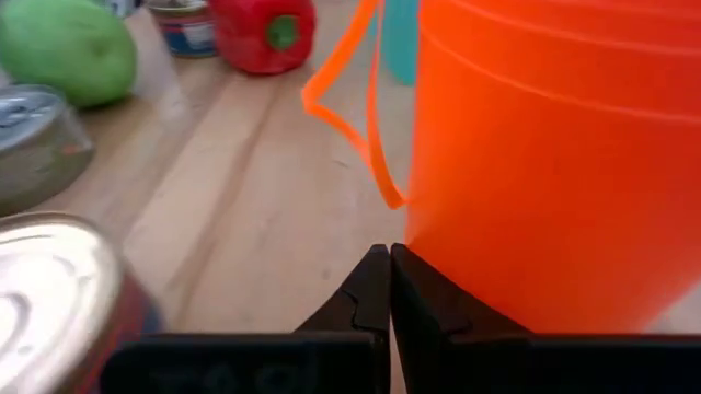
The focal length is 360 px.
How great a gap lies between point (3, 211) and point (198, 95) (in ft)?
0.469

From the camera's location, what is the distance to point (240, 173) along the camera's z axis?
0.208 m

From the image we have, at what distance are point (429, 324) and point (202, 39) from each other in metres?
0.331

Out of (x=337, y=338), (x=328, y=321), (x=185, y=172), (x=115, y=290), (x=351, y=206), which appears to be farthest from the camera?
(x=185, y=172)

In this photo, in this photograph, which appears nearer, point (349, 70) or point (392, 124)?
point (392, 124)

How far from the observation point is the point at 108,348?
103mm

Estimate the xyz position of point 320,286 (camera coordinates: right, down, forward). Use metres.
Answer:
(-0.013, 0.037, 0.152)

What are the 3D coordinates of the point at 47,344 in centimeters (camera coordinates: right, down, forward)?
(-8.2, 3.9, 9.5)

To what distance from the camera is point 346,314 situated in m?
0.063

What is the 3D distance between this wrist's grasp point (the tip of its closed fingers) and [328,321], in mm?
50

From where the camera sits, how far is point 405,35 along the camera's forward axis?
256 millimetres

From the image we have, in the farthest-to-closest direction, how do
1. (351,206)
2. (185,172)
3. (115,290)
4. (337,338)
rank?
(185,172)
(351,206)
(115,290)
(337,338)

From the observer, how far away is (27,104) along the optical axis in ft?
0.692

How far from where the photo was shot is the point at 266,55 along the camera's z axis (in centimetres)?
27.3

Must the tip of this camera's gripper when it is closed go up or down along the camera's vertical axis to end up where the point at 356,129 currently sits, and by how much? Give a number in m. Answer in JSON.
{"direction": "up", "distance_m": 0.064}

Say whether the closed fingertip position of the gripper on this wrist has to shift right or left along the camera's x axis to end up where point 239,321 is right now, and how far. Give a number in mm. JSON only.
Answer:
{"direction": "left", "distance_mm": 56}

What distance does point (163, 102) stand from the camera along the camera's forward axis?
275 millimetres

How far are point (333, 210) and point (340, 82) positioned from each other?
141 mm

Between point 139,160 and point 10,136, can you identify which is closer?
point 10,136

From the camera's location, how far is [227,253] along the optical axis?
0.167 m

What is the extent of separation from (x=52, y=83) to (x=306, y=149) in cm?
17.3

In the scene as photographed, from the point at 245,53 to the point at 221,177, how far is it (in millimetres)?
120

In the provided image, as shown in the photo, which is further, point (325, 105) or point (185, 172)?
point (325, 105)

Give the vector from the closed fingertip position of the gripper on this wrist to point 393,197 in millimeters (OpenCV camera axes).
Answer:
(11, -19, 72)

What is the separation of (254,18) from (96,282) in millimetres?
213

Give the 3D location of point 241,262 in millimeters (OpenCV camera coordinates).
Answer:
(-51, 29, 162)

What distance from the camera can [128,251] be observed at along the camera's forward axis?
170 millimetres
